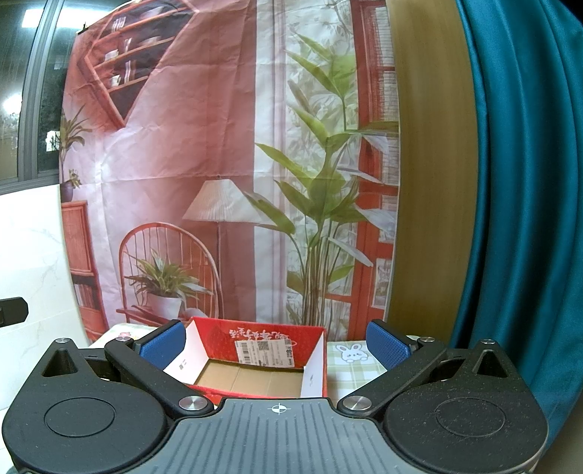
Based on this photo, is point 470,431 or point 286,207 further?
point 286,207

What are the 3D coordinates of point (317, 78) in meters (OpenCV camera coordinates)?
(0.078, -0.439, 0.681)

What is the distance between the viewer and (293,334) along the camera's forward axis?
589 millimetres

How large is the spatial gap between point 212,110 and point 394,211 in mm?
592

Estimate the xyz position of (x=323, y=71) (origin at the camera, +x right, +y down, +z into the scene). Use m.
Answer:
(0.095, -0.461, 0.674)

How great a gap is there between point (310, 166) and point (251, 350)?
0.493 m

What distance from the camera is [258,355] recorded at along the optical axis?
1.988 feet

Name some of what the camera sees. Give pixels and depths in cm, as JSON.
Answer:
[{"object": "white shipping label", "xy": [265, 352], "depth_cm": 60.2}]

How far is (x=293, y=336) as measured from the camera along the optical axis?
1.932 feet

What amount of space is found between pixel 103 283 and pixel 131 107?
0.687 metres

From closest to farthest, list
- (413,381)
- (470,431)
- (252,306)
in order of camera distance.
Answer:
(470,431)
(413,381)
(252,306)

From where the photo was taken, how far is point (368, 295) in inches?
30.86

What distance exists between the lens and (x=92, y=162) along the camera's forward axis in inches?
32.45

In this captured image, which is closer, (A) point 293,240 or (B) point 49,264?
(A) point 293,240

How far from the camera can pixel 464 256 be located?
0.734 meters

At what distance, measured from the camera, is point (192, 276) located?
2.802 feet

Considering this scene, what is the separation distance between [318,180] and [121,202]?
674mm

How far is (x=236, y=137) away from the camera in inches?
29.37
